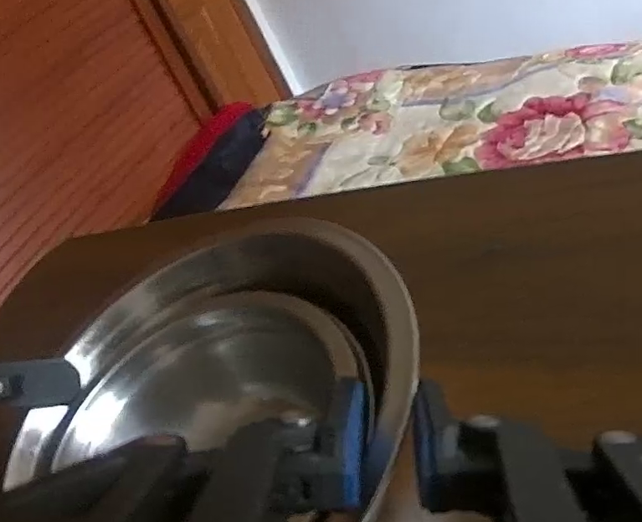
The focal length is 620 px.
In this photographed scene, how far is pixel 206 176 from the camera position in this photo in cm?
116.4

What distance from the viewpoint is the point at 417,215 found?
11.21 inches

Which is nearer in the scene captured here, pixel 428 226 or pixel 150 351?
pixel 150 351

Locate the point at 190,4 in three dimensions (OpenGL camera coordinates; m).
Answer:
(-0.453, 0.847, -1.901)

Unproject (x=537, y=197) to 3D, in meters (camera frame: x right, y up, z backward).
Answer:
(0.093, 0.028, -0.253)

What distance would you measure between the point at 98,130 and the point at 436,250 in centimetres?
95.6

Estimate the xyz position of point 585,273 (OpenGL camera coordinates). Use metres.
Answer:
(0.095, -0.005, -0.208)

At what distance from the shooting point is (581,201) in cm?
23.8

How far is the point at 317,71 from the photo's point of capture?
2.25 metres

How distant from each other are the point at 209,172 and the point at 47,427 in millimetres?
1009

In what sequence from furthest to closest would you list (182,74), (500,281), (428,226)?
(182,74)
(428,226)
(500,281)

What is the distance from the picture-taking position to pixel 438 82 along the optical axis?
3.987 ft

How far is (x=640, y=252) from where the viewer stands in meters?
0.20

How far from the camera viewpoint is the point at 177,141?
121.8 centimetres

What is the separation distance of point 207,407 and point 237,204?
3.035 ft

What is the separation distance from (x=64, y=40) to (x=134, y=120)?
0.700 ft

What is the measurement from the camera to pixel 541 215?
0.24 metres

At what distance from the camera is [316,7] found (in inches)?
80.73

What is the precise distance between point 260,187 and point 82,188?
0.33 metres

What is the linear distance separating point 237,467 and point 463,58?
205.6cm

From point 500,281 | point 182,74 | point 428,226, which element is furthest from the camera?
point 182,74
